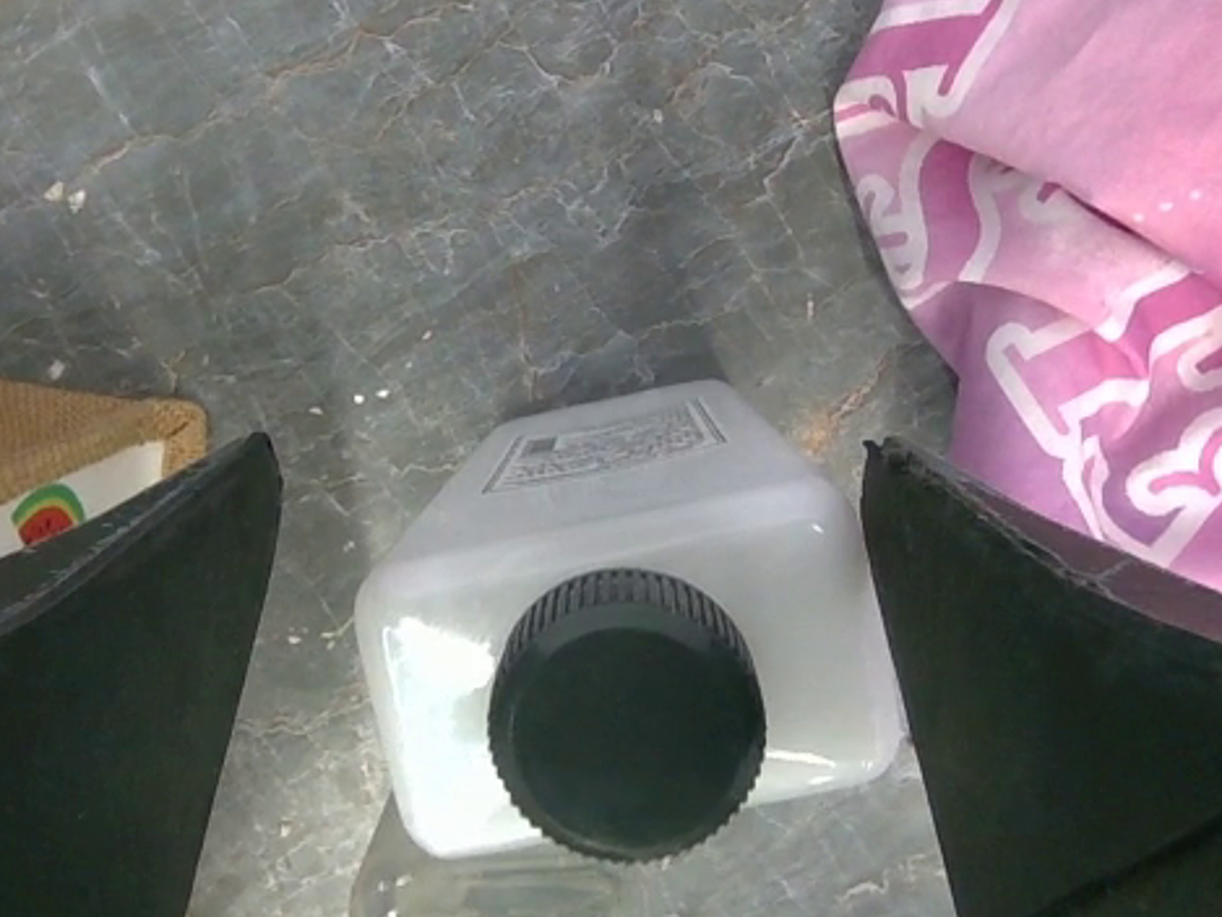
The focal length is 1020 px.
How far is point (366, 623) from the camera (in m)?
0.147
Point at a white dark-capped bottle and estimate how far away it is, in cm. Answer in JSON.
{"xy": [631, 629], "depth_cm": 12.4}
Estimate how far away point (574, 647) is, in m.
0.125
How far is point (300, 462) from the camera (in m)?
0.308
